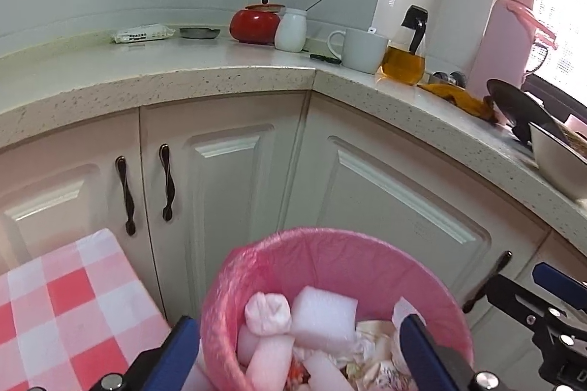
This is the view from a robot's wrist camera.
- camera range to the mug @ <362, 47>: 50.5 cm
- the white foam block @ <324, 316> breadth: 7.2 cm
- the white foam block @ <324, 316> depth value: 31.6 cm
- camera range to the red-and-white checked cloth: 25.1 cm
